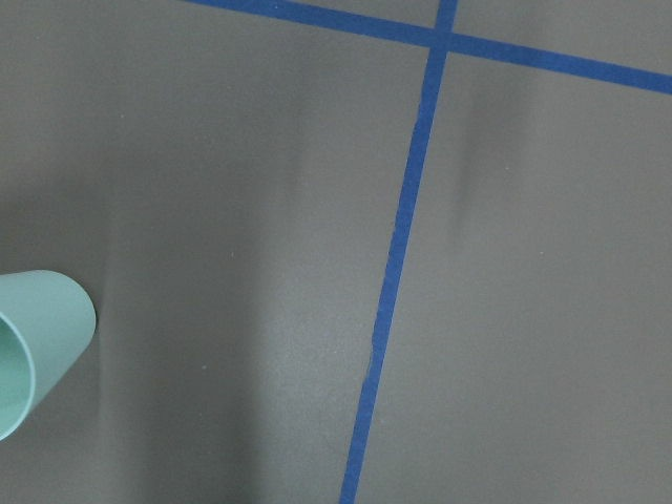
Q: please estimate depth for the spot at pixel 410,160
No need to be exact.
A: approximately 28cm
Q: i need the depth for the spot at pixel 105,405
No need to be exact.
A: approximately 30cm
Q: Is the gap between the camera and the spot at pixel 593,389 smaller than 13cm? Reply YES or NO.
A: NO
Q: Along the viewing direction, how far away is the spot at pixel 615,143? No need to be exact.
A: approximately 28cm
Q: Checking: how far is the spot at pixel 615,143 from the spot at pixel 91,180? No need to be exact.
A: approximately 30cm
Q: Can you tell if the spot at pixel 371,246 is more than 20cm away from the camera? Reply YES or NO.
A: YES
Q: What distance separates the spot at pixel 91,180 from the camera? No need to be exact.
A: approximately 28cm
Q: What is the depth value of the spot at pixel 96,322? No need to be exact.
A: approximately 29cm
